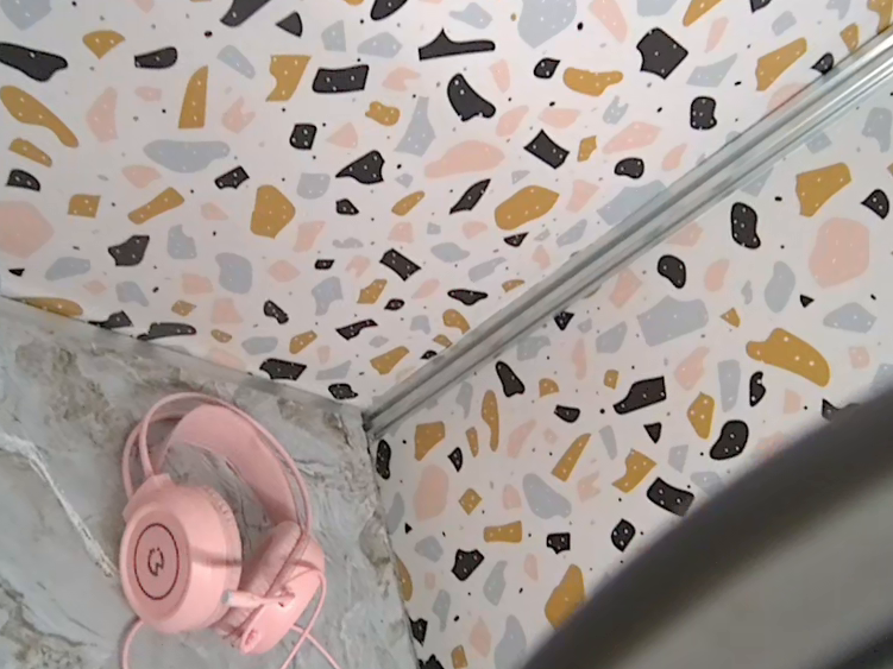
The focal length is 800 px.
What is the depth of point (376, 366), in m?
0.963
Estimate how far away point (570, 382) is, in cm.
88.2
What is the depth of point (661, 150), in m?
0.794
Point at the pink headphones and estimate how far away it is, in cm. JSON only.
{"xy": [188, 582], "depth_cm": 57.9}
